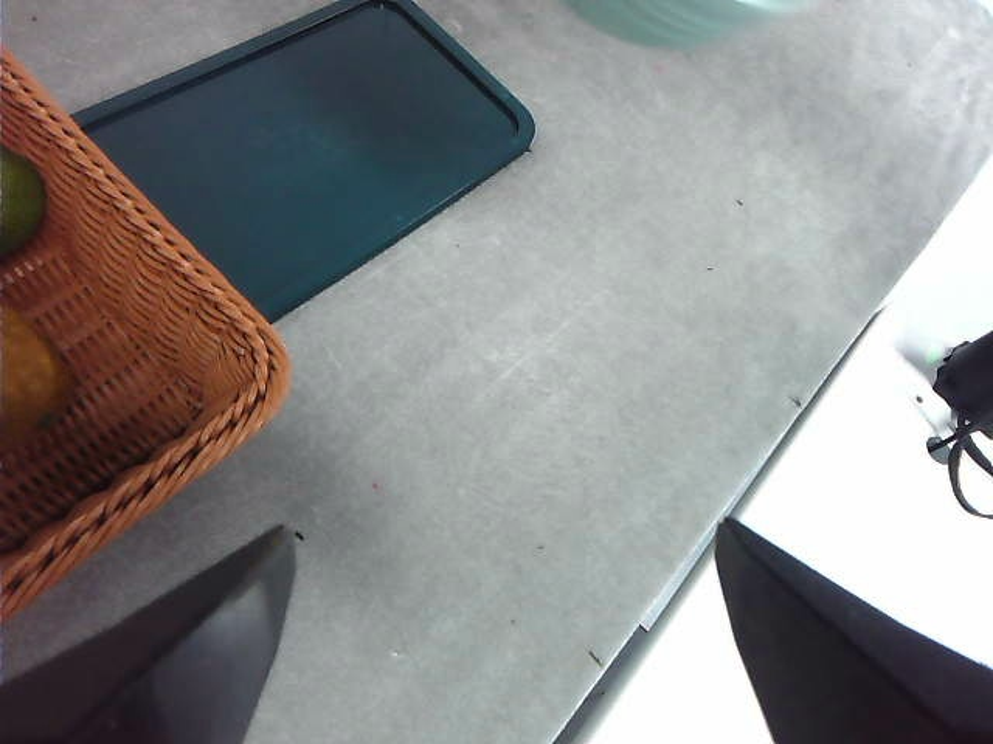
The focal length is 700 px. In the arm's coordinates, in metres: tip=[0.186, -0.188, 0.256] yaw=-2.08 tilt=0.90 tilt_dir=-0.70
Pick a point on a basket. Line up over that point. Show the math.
Basket: at (180, 371)
Where the gripper would land: (389, 689)
Error right in the image ≈ -0.114 m
Error up in the image ≈ 0.136 m
Image right, in the arm's axes = (cos(yaw), sin(yaw)) = (cos(-2.08), sin(-2.08)) = (-0.487, -0.873)
Image up, in the arm's axes = (-sin(yaw), cos(yaw)) = (0.873, -0.487)
Move = error right × image right + error up × image up = -0.114 × (-0.487, -0.873) + 0.136 × (0.873, -0.487) = (0.174, 0.033) m
New position = tip + move = (0.186, -0.188) + (0.174, 0.033) = (0.360, -0.155) m
Length of the move = √(0.174² + 0.033²) = 0.177 m
Already lined up (within 0.02 m)? 0.177 ≥ 0.02, so no
